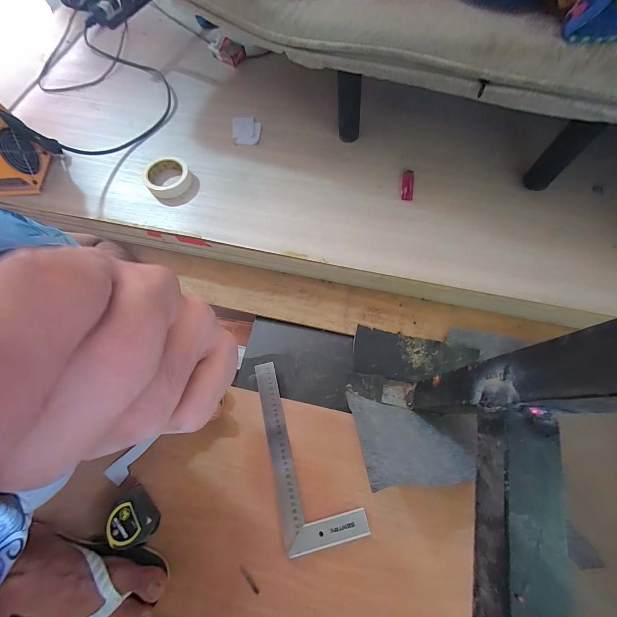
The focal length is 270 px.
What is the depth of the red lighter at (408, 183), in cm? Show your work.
Edge pixels: (408, 169), (406, 201)
Actual span ≈ 6.9 cm
Apparent span = √((408 − 406)² + (201 − 169)²) = 32 px
Distance = focal length × actual span ÷ apparent span = 270 × 6.9 ÷ 32 = 58.2 cm
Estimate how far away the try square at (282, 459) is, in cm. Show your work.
Edge pixels: (272, 362), (319, 550)
Actual span ≈ 34.8 cm
Apparent span = √((319 − 272)² + (550 − 362)²) = 194 px
Distance = focal length × actual span ÷ apparent span = 270 × 34.8 ÷ 194 = 48.4 cm
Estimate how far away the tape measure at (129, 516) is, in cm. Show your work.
Edge pixels: (133, 484), (133, 547)
Actual span ≈ 10.2 cm
Apparent span = 547 − 484 = 63 px
Distance = focal length × actual span ÷ apparent span = 270 × 10.2 ÷ 63 = 43.7 cm
